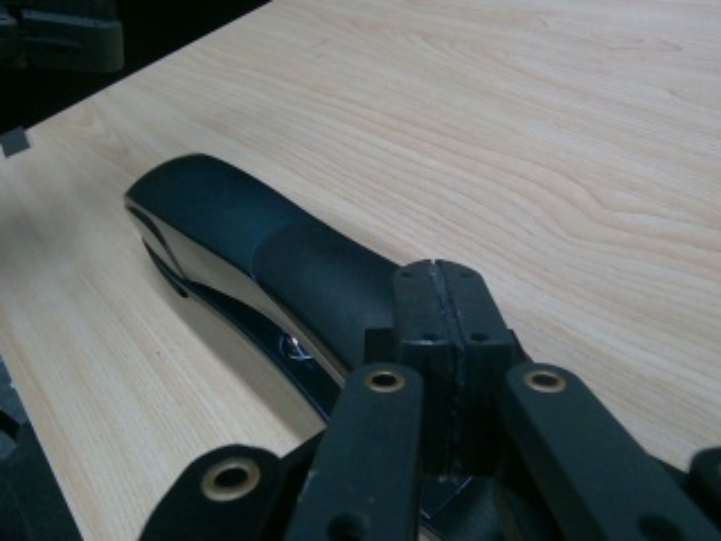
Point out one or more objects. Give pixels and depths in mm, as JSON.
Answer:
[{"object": "stapler", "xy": [253, 237], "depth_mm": 183}]

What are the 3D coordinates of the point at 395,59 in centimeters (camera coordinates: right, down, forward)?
(2.8, -16.5, 38.2)

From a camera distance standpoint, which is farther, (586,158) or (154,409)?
(586,158)

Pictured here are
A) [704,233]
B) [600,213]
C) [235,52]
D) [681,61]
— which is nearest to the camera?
[704,233]

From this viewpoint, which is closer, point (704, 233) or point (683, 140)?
point (704, 233)

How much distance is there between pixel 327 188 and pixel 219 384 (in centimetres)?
13.1

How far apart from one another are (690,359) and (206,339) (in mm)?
203

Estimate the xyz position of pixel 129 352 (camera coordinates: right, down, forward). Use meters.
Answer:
(-0.110, 0.039, 0.241)

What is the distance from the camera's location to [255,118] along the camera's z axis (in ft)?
1.217

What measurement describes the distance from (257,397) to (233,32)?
43.1cm

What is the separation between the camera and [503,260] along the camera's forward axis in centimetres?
22.3

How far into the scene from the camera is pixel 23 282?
0.299 m

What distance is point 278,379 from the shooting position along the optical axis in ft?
0.688

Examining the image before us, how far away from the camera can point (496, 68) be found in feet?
1.111

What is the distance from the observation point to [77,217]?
1.097 feet

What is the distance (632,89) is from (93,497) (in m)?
0.346

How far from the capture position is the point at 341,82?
0.378 metres

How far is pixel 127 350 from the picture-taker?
0.794ft
